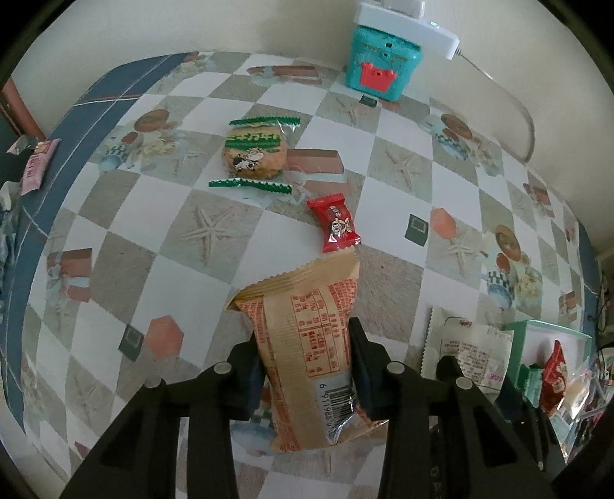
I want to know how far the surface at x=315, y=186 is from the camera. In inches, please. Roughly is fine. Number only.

7

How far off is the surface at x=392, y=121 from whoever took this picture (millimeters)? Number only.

219

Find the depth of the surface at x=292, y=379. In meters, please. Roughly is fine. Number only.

0.09

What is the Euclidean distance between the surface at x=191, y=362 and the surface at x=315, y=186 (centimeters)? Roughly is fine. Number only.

16

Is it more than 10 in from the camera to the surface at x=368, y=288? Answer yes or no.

no

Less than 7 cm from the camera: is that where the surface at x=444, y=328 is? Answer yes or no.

no

